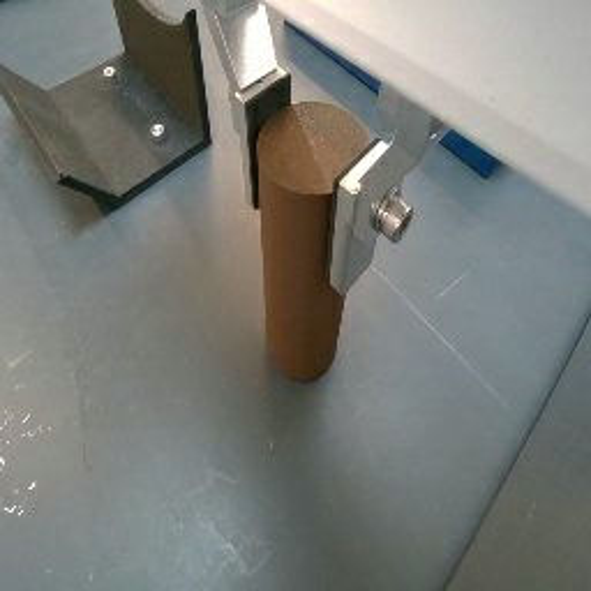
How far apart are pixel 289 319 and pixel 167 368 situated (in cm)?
8.0

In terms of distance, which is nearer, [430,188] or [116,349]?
[116,349]

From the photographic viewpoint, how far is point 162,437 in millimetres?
182

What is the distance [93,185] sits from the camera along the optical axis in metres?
0.23

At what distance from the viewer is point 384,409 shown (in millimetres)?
192

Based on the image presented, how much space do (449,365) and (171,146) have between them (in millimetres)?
219

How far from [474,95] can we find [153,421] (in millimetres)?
175

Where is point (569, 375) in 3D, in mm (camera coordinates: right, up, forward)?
(152, -32, 193)

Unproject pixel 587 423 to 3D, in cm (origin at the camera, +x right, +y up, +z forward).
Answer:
(14.2, -4.6, 16.9)

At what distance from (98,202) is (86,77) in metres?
0.11

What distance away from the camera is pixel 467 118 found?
0.230 ft

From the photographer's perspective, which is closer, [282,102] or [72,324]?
[282,102]

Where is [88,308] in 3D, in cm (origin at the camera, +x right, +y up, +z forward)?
(-11.8, -0.6, 21.2)

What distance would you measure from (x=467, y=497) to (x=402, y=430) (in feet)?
0.12

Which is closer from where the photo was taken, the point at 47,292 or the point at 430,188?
the point at 47,292

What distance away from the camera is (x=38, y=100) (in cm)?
26.1

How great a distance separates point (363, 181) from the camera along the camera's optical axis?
108 mm

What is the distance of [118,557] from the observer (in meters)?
0.16

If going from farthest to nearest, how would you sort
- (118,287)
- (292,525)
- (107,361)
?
(118,287)
(107,361)
(292,525)

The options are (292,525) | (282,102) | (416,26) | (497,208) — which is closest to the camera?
(416,26)

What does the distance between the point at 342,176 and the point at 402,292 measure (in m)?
0.13

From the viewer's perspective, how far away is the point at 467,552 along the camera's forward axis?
0.16m

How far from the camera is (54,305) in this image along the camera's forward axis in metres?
0.21
